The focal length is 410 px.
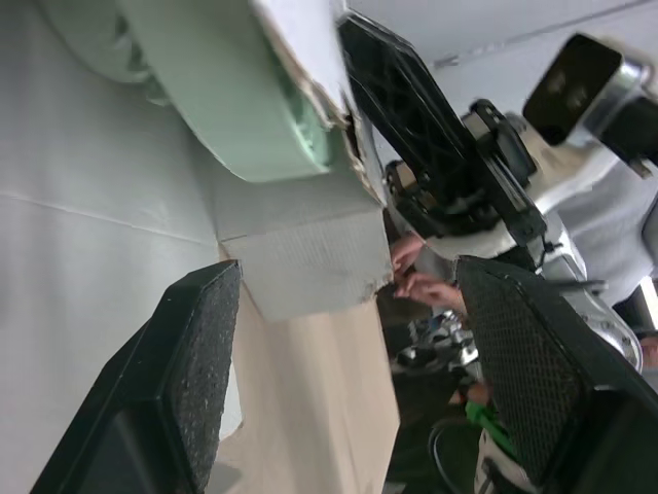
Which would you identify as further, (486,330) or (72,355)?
(72,355)

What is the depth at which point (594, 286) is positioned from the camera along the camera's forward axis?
22.3 cm

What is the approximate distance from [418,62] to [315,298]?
13.4 centimetres

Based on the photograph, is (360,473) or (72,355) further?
(360,473)

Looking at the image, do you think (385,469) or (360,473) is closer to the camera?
(360,473)

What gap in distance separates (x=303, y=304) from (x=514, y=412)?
0.168 m

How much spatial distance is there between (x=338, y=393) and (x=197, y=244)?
22.7cm

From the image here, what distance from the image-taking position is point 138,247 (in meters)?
0.149

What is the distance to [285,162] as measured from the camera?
105 mm

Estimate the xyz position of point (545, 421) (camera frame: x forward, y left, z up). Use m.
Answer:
(0.065, -0.035, -0.028)

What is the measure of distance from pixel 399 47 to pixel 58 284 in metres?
0.135

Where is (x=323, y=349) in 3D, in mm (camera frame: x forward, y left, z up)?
(349, 7, -88)

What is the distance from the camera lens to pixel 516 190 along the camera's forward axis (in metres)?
0.176

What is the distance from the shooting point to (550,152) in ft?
0.597

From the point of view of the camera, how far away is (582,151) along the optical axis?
0.175m

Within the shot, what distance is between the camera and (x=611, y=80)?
0.500 ft

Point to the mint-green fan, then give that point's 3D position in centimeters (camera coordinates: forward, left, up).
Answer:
(236, 113), at (8.8, 2.0, 2.9)

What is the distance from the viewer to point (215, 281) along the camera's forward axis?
0.084 m
